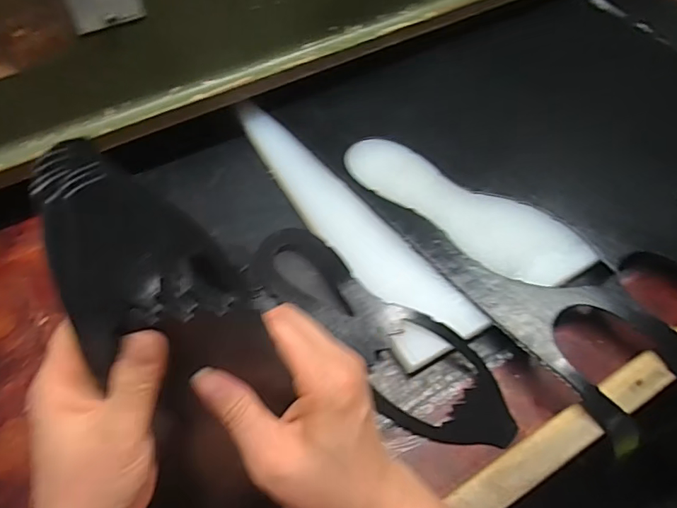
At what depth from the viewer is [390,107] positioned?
26.58 inches

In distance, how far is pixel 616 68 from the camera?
0.698 m

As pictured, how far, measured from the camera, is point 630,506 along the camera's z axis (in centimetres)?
119.3

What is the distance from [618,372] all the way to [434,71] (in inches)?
18.57

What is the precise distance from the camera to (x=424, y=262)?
20.14 inches

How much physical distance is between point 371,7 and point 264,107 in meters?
0.176

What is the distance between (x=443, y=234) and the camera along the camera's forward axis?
0.526m

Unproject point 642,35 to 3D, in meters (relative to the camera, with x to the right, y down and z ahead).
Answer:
(0.431, -0.311, 0.704)

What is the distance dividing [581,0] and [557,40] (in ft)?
0.232

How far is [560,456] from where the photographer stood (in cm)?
43.3

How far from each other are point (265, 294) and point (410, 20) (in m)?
0.391

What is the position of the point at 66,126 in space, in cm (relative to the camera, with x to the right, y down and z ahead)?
(-28.1, -13.2, 49.7)

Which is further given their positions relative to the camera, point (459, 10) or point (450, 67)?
point (450, 67)

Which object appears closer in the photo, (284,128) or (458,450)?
(458,450)

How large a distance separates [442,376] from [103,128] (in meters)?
0.430

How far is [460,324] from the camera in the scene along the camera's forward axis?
47.5cm

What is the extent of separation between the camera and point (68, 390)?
0.231 meters

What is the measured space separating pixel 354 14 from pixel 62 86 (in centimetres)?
33.4

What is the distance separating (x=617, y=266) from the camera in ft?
1.675

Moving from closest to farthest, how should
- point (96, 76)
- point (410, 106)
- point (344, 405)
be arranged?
point (344, 405)
point (96, 76)
point (410, 106)

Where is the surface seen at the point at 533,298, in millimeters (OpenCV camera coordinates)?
(194, 45, 493)

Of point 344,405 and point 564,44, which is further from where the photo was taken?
point 564,44

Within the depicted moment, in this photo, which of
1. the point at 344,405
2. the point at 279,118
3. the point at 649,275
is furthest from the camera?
the point at 279,118
